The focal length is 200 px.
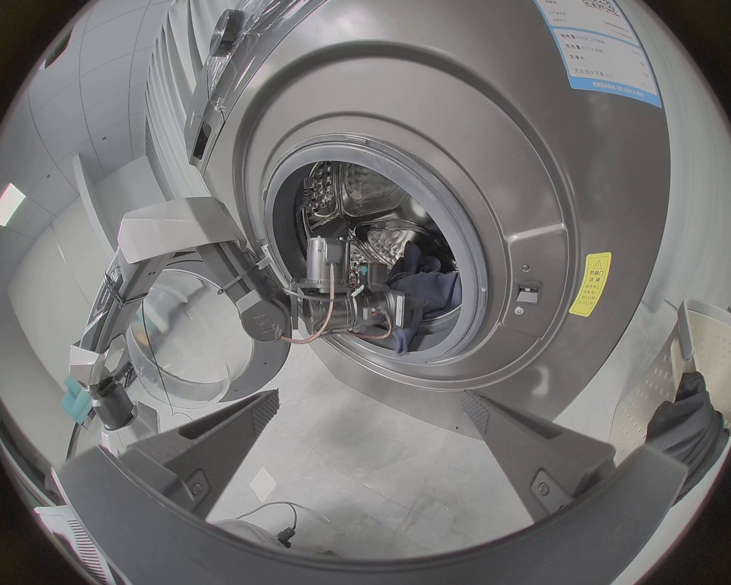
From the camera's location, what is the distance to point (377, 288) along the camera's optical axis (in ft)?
0.884

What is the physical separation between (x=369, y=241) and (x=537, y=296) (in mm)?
514

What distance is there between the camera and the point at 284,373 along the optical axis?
787 millimetres

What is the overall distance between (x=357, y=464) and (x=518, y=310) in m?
0.550

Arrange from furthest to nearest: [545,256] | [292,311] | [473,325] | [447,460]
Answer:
[447,460], [292,311], [473,325], [545,256]

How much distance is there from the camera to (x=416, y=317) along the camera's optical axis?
0.933 feet

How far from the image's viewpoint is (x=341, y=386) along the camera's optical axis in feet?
2.150

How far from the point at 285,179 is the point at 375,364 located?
34.0cm

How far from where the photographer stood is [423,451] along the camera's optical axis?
40.6 centimetres

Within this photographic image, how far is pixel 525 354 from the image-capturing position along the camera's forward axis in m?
0.161

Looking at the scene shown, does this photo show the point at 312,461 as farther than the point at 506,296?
Yes

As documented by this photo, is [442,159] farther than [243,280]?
No

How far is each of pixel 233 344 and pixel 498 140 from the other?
1.603 feet

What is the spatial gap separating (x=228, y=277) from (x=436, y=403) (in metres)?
0.400

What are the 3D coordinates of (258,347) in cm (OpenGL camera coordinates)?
(-23.3, -12.1, -38.8)

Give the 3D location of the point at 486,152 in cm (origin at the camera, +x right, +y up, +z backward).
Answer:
(7.1, 8.4, -9.2)

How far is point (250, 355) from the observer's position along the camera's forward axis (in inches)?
15.25

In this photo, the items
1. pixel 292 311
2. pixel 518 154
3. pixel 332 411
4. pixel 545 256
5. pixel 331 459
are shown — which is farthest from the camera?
pixel 332 411

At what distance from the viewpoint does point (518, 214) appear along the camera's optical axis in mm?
104

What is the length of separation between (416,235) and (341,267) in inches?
12.10

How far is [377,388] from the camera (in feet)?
1.527

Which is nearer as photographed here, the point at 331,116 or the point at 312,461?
the point at 331,116

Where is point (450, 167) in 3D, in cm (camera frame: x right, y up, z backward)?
(5.6, 8.3, -11.2)
